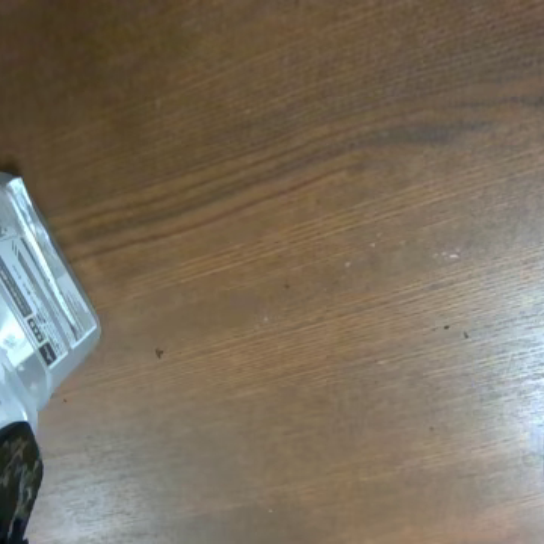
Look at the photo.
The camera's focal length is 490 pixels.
how far forward must the claw go to be level with the container near (x=30, y=299)
Options: 5.4 cm | 3.4 cm | 8.4 cm | 13.3 cm
13.3 cm
